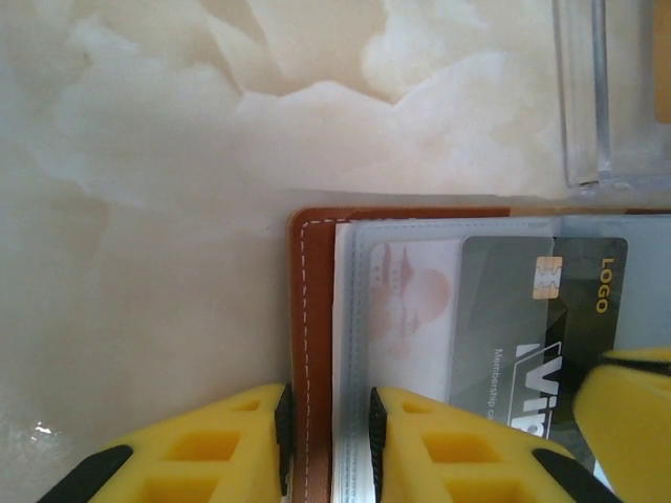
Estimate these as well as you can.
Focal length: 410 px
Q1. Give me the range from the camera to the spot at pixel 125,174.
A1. Around 77 mm.

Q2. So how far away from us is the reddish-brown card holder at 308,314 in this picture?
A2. Around 89 mm.

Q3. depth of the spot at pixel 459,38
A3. Around 97 mm.

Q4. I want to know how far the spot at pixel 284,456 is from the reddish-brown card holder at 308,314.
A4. Around 29 mm.

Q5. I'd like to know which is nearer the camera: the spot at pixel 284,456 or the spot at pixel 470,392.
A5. The spot at pixel 284,456.

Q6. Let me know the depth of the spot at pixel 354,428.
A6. Around 97 mm.

